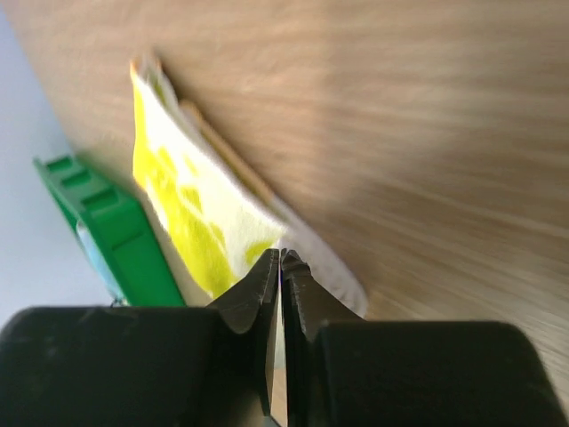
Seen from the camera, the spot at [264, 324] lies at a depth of 6.9 centimeters.
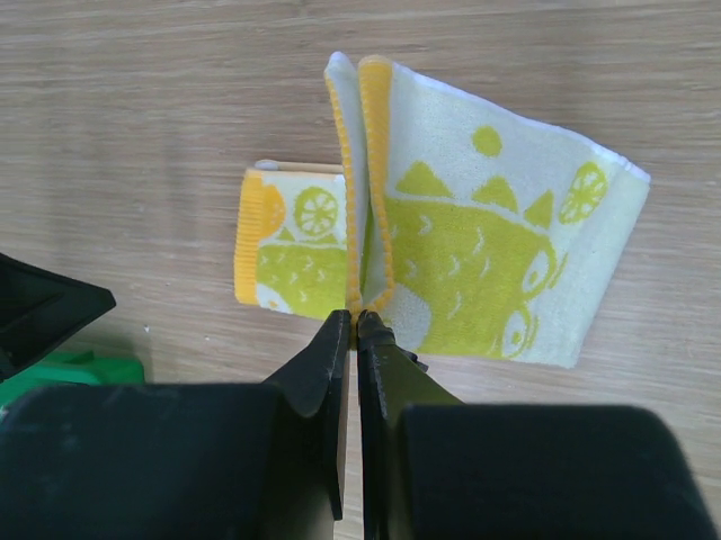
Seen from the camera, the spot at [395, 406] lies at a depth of 7.2 centimeters.
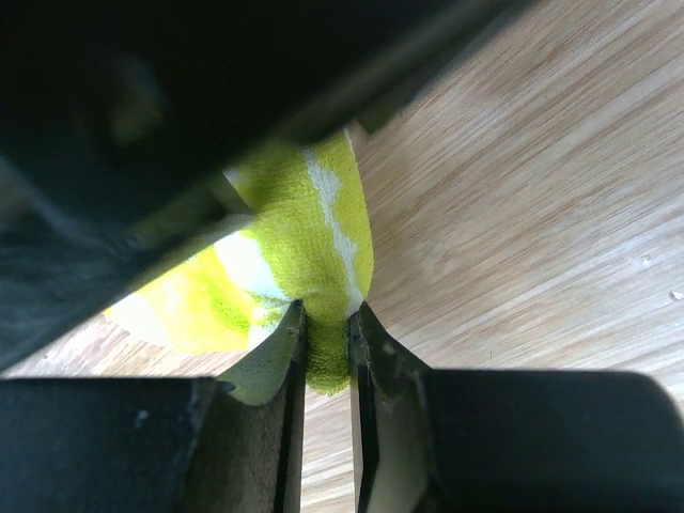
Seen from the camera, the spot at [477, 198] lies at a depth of 12.6 centimeters.
